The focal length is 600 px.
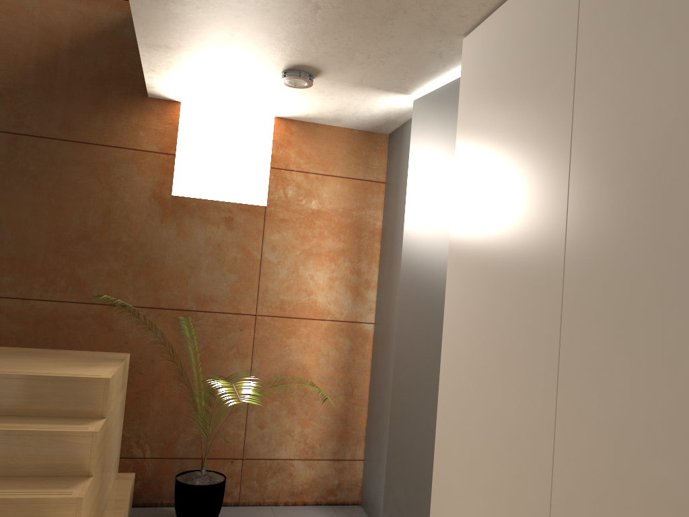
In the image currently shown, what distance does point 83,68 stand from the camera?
3.66 meters

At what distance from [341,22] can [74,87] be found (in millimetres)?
1985

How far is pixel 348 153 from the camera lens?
4.07 metres

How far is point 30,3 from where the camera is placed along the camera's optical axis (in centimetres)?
360

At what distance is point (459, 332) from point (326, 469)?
6.72 feet

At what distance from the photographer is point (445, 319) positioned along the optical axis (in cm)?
246

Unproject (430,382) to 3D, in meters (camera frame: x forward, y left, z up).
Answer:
(2.90, -0.42, -0.60)

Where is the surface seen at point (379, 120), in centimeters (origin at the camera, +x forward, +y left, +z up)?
(386, -23, 89)

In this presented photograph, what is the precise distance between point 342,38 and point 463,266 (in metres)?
1.17

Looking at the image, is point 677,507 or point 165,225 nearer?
point 677,507

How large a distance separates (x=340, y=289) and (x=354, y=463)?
1.16 meters

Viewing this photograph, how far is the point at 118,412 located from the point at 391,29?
2.43 meters

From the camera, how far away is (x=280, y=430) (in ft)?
12.7

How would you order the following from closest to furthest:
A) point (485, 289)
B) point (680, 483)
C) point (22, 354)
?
point (680, 483), point (485, 289), point (22, 354)

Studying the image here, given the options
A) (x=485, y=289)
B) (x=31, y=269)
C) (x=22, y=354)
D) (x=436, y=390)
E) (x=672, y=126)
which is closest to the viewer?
(x=672, y=126)

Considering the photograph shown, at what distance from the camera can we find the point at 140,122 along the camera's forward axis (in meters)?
3.73

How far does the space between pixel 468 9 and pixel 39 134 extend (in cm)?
265

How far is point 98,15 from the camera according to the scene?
3694 mm

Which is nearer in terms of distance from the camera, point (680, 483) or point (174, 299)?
point (680, 483)

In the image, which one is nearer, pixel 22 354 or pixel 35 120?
pixel 22 354

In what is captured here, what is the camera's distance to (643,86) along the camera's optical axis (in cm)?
147

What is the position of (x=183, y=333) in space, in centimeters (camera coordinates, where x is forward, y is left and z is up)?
(375, 101, -47)

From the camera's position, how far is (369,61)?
291 centimetres
